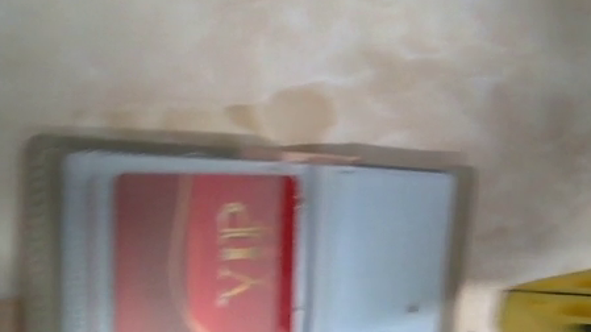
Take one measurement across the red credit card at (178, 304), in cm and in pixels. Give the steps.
Real size ≈ 5.3 cm
Endpoints: (115, 304), (291, 304)
Size in the image = 291 − 115 = 176 px
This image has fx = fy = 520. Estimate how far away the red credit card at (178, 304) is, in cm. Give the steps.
Depth = focal length × real size / size in the image = 520 × 5.3 / 176 = 15.7 cm
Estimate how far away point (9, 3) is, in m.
0.124
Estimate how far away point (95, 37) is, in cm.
13.5
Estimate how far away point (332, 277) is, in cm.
17.3
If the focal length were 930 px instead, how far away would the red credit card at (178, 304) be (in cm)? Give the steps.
Depth = focal length × real size / size in the image = 930 × 5.3 / 176 = 28.0 cm
